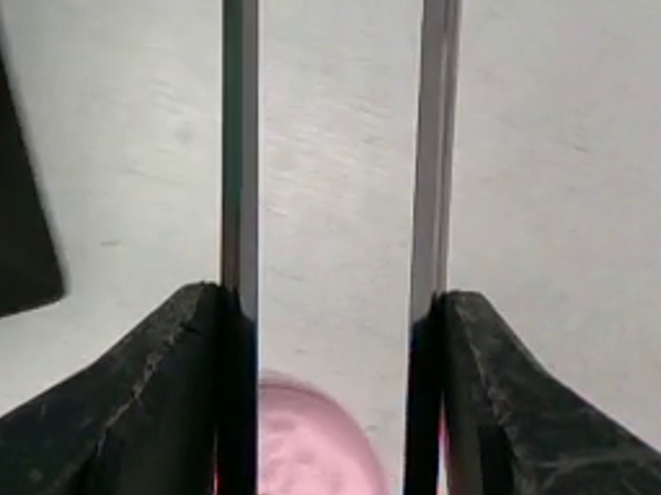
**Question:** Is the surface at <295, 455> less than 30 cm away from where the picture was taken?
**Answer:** no

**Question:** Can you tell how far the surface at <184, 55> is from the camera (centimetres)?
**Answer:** 40.0 cm

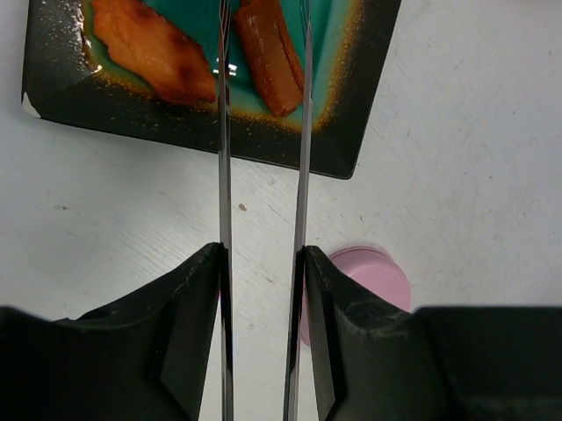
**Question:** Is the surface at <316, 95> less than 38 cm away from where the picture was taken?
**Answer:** yes

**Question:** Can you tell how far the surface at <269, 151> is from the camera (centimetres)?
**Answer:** 23.1 cm

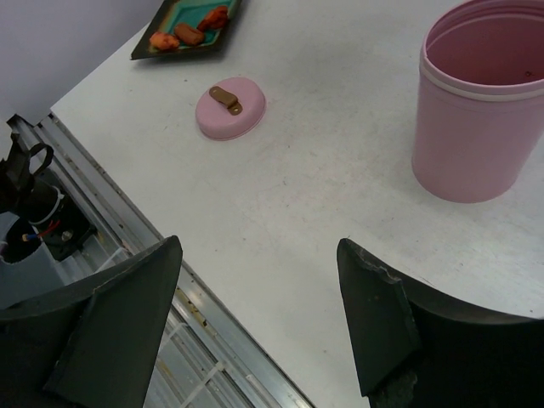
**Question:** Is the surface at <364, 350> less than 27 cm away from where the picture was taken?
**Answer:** yes

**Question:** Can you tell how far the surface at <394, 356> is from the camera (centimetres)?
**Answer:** 8.3 cm

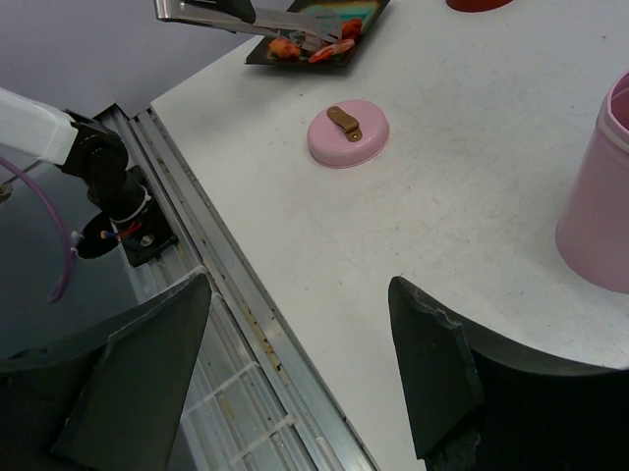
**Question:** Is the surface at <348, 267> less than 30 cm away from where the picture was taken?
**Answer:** no

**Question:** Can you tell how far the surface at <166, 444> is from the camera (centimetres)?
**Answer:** 10.7 cm

